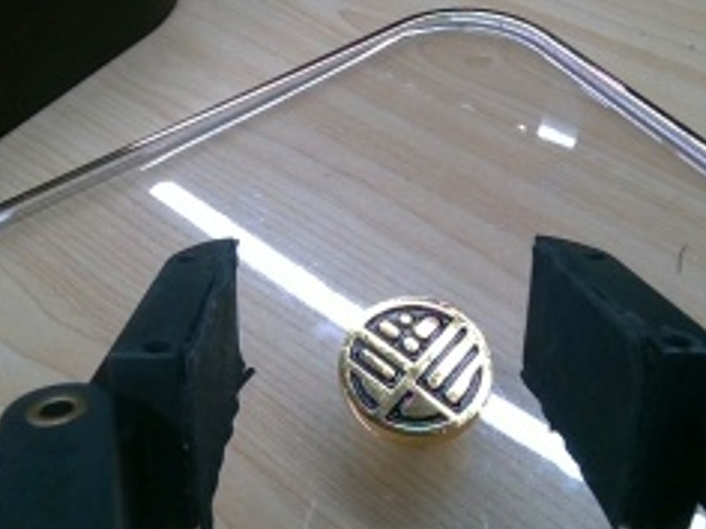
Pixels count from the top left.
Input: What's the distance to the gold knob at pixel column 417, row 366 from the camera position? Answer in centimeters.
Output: 13.8cm
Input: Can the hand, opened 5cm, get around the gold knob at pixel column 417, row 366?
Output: yes
